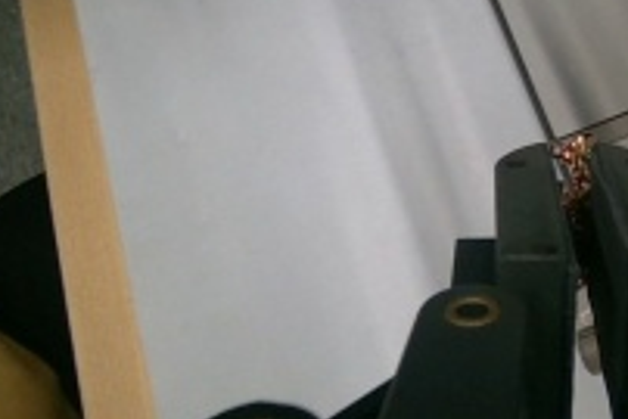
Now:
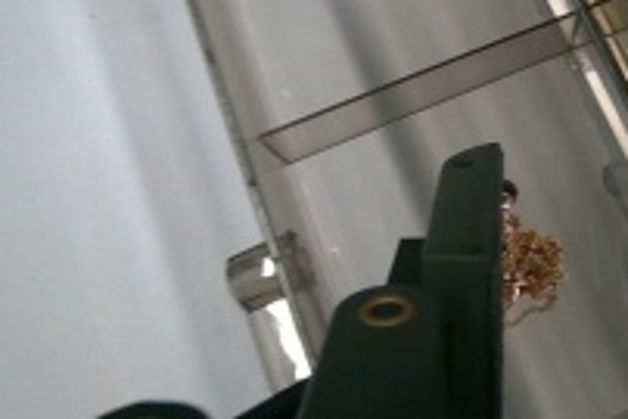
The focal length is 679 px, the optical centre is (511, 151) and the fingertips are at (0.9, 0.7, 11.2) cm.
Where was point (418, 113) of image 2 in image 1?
[622, 140]
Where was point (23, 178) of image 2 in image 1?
[306, 179]
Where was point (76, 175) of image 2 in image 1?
[345, 177]
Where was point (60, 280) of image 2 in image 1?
[337, 260]
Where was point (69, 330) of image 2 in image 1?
[345, 300]
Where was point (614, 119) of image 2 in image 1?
out of view
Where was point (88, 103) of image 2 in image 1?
[352, 121]
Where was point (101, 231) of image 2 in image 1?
[366, 222]
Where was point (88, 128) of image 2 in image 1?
[353, 141]
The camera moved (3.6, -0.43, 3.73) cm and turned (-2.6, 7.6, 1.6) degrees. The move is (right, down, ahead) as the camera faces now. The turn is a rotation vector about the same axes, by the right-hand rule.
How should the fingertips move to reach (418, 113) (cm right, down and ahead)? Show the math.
Same point in image 1: (622, 140)
Lens distortion: small
With the camera's turn undone = (622, 140) rotated by (2.6, -7.6, -1.6) degrees = (530, 108)
Disparity in x = 530 - 418 = 112 px
Pixels from centre = 530 - 511 = 19 px
Depth = (focal length * move right - pixels from centre * move ahead) / disparity = (679 * 3.6 - 19 * 3.73) / 112 = (2444.4 - 70.87) / 112 = 2373.53 / 112 = 21.2 cm
Right of the camera = (x - centre x) * depth / focal length = (418 - 511) * 21.2 / 679 = -2.9 cm
Down from the camera = (y - centre y) * depth / focal length = (113 - 151) * 21.2 / 679 = -1.2 cm
Offset = (right, down, depth) - fingertips = (-2.9, -1.2, 21.2) - (0.9, 0.7, 11.2) = (-3.8, -1.9, 10.0) cm
Would the fingertips close on that exact spot? no
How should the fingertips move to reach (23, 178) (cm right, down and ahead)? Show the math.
Same point in image 1: (306, 179)
Lens distortion: small
With the camera's turn undone = (306, 179) rotated by (2.6, -7.6, -1.6) degrees = (204, 156)
Disparity in x = 204 - 23 = 181 px
Pixels from centre = 204 - 511 = -307 px
Depth = (focal length * move right - pixels from centre * move ahead) / disparity = (679 * 3.6 - (-307) * 3.73) / 181 = (2444.4 - (-1145.11)) / 181 = 3589.51 / 181 = 19.8 cm
Right of the camera: about -14.4 cm
Down from the camera: about 0.8 cm
Offset = (right, down, depth) - fingertips = (-14.4, 0.8, 19.8) - (0.9, 0.7, 11.2) = (-15.3, 0.1, 8.6) cm
Would the fingertips close on that exact spot? no
